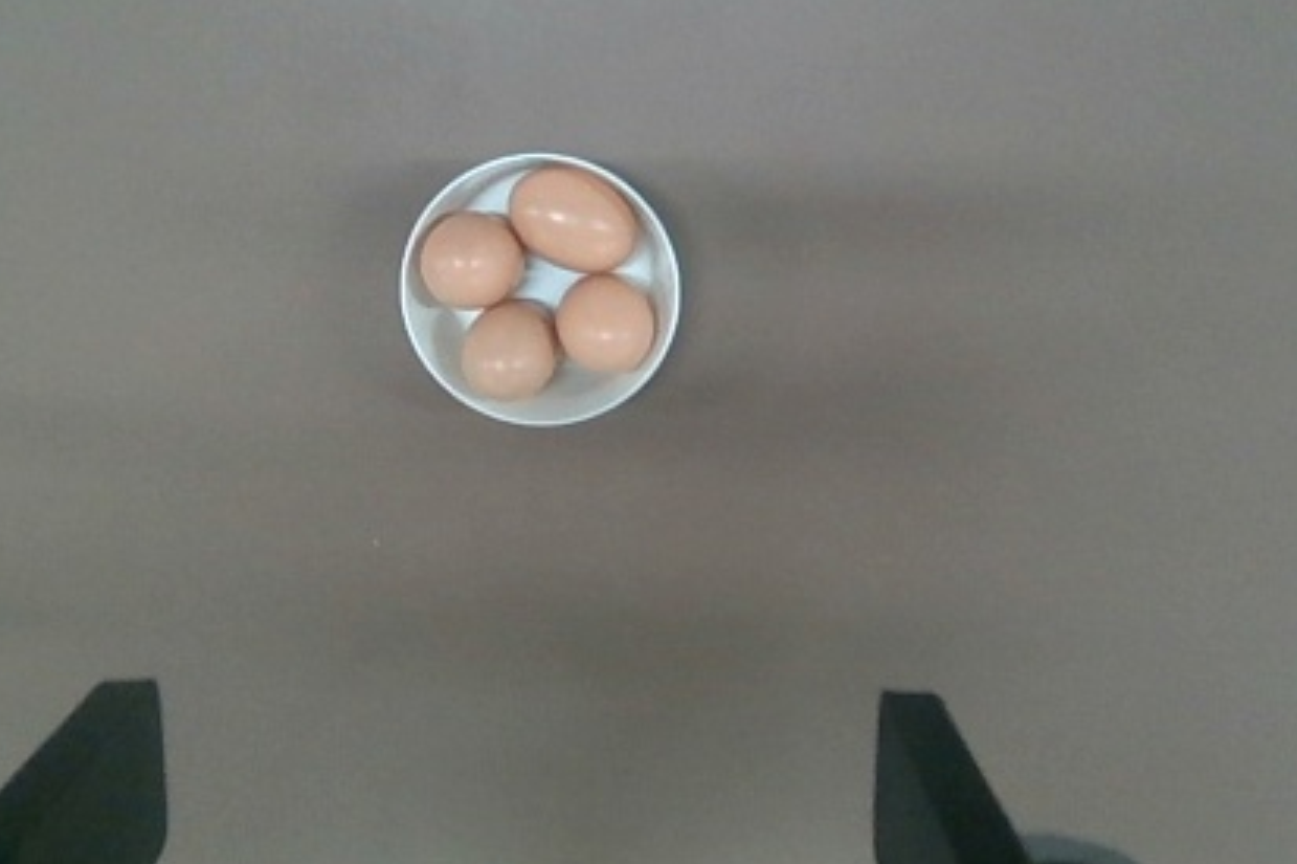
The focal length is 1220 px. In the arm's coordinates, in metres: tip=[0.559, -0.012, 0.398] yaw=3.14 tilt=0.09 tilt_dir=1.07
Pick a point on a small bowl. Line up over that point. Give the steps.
Small bowl: pixel (431, 350)
Spot straight below the gripper: (613, 248)
Error right in the picture ≈ -0.079 m
Error up in the picture ≈ -0.044 m
Picture right, in the arm's axes = (cos(yaw), sin(yaw)) = (cos(3.14), sin(3.14)) = (-1.000, 0.002)
Picture up, in the arm's axes = (-sin(yaw), cos(yaw)) = (-0.002, -1.000)
Move = error right * picture right + error up * picture up = -0.079 * (-1.000, 0.002) + (-0.044) * (-0.002, -1.000) = (0.079, 0.044) m
Target = tip + move = (0.559, -0.012) + (0.079, 0.044) = (0.638, 0.032) m
Distance to move = sqrt(0.079^2 + 0.044^2) = 0.090 m
Already lined up (within 0.02 m)? 0.090 >= 0.02, so no
